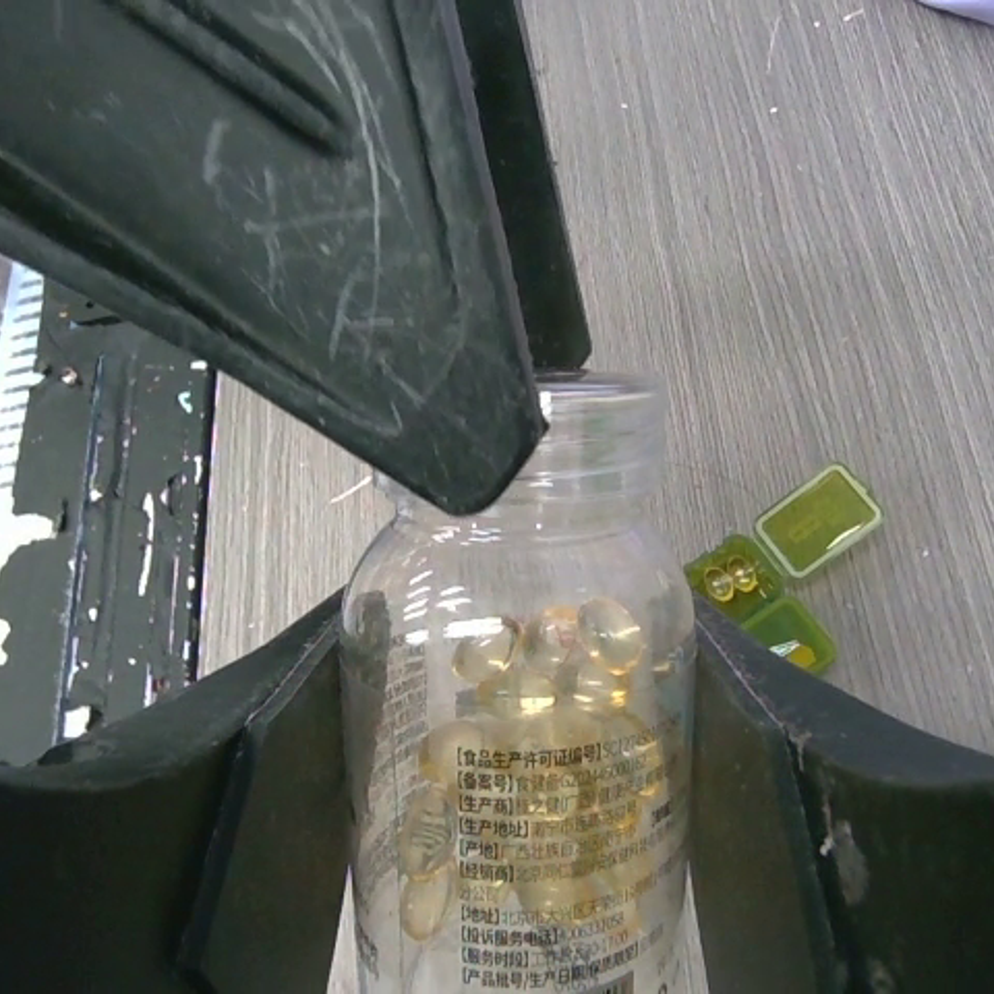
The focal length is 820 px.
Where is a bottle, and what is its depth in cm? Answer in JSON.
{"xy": [516, 642], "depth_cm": 9.6}
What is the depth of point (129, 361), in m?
0.414
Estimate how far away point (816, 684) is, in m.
0.095
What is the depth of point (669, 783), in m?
0.107
